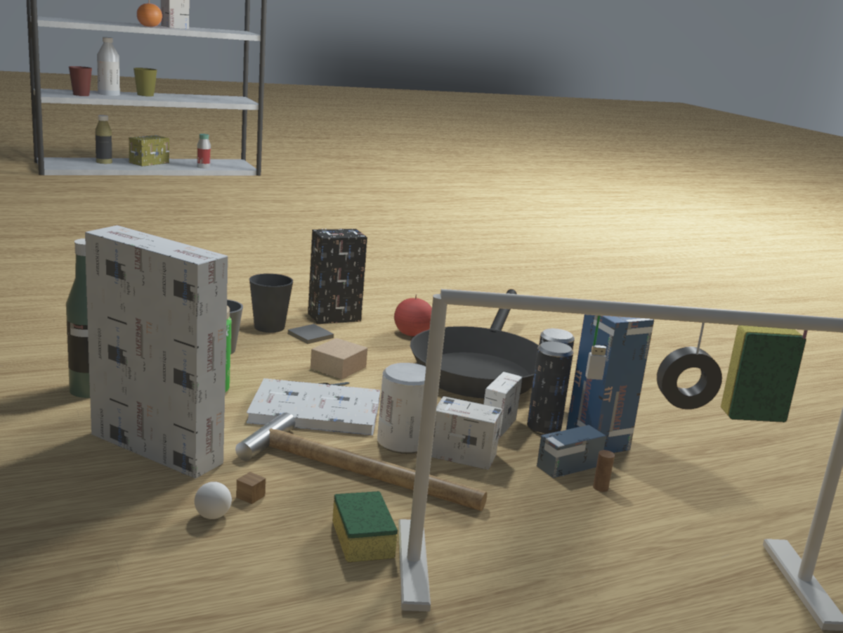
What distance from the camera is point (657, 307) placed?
932 mm

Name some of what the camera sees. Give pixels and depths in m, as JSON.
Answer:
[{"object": "sponge", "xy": [762, 373], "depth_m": 0.966}, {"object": "can", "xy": [401, 407], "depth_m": 1.250}]

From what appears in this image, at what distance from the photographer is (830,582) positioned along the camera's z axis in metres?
1.075

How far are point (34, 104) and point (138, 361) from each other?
77.58 inches

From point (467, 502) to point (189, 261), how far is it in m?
0.450

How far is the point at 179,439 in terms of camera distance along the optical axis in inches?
45.66

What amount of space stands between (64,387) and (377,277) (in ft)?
2.715

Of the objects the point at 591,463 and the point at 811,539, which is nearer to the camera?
the point at 811,539

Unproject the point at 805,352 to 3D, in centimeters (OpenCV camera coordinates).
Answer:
(77.1, 7.3, 183.6)

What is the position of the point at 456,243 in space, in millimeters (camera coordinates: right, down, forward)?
(93, -193, 2405)

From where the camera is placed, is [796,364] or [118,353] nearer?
[796,364]

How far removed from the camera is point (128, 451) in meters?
1.214

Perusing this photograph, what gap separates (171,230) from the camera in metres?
2.266

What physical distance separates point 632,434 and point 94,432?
2.498 feet

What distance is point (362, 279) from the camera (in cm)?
173.8

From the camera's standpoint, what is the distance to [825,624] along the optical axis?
0.982 meters

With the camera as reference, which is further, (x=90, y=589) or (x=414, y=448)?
(x=414, y=448)

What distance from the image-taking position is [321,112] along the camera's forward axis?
15.201 feet
